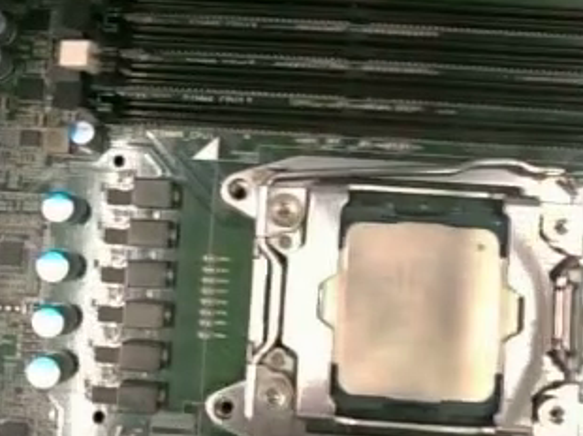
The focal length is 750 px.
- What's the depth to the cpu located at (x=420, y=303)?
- 18.5 cm.
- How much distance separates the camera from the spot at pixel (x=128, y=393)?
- 18.6 cm.
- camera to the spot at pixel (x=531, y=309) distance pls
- 18.5 cm.
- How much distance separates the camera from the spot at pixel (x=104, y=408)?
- 19.2 cm.
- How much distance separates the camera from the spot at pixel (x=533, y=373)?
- 18.5 cm.
